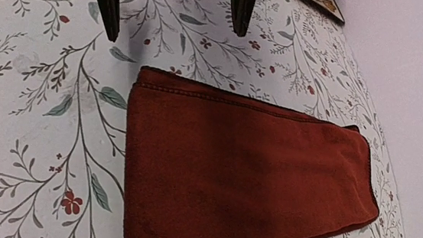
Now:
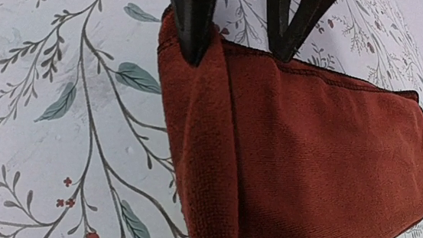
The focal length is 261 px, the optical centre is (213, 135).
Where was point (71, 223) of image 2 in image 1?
[56, 183]
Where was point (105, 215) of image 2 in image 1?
[80, 181]
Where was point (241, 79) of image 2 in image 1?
[183, 105]
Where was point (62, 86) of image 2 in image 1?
[63, 96]
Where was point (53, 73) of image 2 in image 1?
[58, 87]
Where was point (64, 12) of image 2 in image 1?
[69, 47]
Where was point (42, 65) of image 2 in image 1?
[51, 80]
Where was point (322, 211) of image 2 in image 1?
[239, 205]
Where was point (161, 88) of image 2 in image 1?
[127, 106]
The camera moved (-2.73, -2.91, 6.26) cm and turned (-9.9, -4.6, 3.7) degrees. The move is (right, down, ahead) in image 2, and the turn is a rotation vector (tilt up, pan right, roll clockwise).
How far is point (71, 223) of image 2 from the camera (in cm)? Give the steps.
Match in image 1: (56, 183)
Lens distortion: too large to triangulate
Estimated depth ≈ 10.2 cm
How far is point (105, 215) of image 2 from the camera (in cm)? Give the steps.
Match in image 1: (80, 181)
Lens distortion: too large to triangulate
Estimated depth ≈ 11.0 cm
